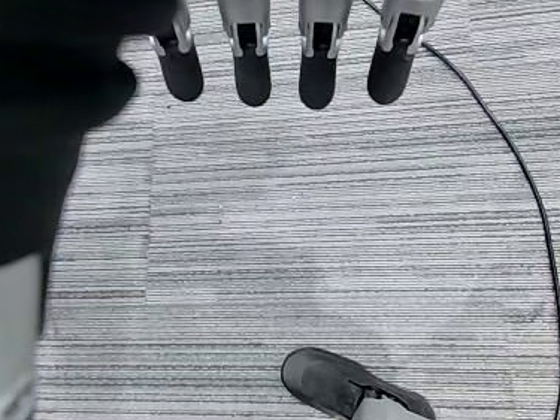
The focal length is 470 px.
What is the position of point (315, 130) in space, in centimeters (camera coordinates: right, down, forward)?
(4.9, -11.0, 64.3)

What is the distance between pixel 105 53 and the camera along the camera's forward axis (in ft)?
0.210

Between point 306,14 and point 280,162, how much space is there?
0.492 meters

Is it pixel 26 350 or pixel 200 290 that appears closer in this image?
pixel 26 350

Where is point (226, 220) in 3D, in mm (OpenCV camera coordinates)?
(-74, 14, 646)

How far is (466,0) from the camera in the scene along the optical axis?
2.138ft

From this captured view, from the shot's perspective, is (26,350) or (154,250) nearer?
(26,350)

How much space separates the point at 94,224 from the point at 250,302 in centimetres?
25.1

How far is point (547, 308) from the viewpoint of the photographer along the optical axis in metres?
0.581

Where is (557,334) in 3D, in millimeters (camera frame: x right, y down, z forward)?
(335, 149, 578)

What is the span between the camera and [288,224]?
63.2cm

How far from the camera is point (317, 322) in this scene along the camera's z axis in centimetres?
61.3

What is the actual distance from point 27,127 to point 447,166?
1.998 ft

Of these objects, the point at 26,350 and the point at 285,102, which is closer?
the point at 26,350

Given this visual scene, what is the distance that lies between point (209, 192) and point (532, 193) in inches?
16.57

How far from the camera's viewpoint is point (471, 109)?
2.028 ft

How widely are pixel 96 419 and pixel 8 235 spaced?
67.0 centimetres

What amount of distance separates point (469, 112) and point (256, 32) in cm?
52.3

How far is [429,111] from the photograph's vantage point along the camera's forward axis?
2.051 ft

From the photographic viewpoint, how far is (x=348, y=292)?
612 mm

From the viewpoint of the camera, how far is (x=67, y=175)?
73 mm
